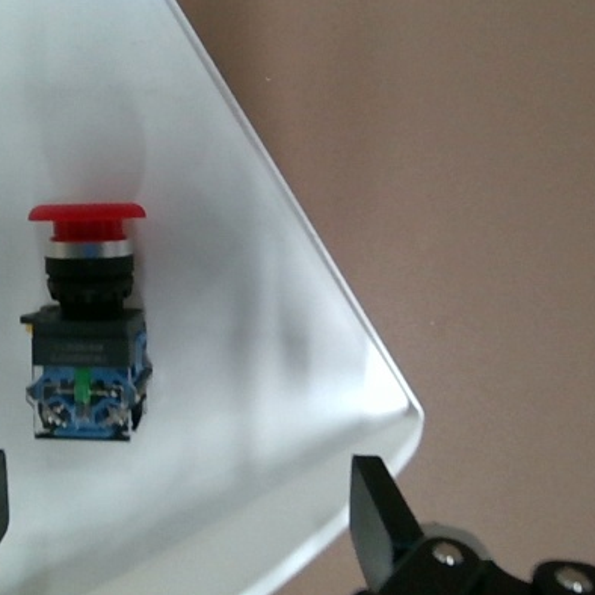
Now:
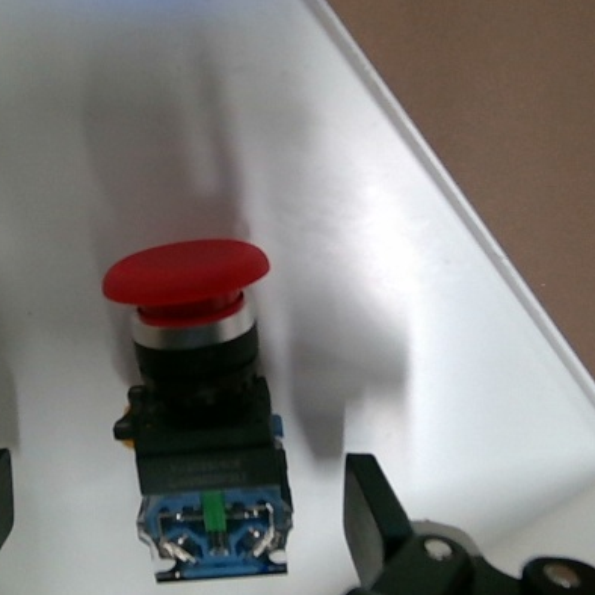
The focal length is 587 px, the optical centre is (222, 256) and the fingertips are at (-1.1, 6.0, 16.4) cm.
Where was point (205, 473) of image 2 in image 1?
[78, 353]
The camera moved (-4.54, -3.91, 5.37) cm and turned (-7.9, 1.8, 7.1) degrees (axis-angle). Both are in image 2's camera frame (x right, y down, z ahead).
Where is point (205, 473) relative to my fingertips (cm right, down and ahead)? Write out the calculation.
In image 1: (78, 353)
Lens distortion: small
With the camera's turn undone = (78, 353) rotated by (7.9, -1.8, -7.1) degrees = (69, 290)
Disparity in y = 290 - 473 = -183 px
Pixels from centre = 290 - 256 = 34 px
Depth = (focal length × move down - pixels from centre × move ahead) / disparity = (587 × (-3.91) - 34 × 5.37) / (-183) = (-2295.17 - 182.58) / (-183) = -2477.75 / (-183) = 13.5 cm
Right of the camera = (x - centre x) × depth / focal length = (205 - 222) × 13.5 / 587 = -0.4 cm
Down from the camera = (y - centre y) × depth / focal length = (473 - 256) × 13.5 / 587 = 5.0 cm
Offset = (right, down, depth) - fingertips = (-0.4, 5.0, 13.5) - (-1.1, 6.0, 16.4) = (0.7, -1.0, -2.9) cm
Between the fingers? maybe
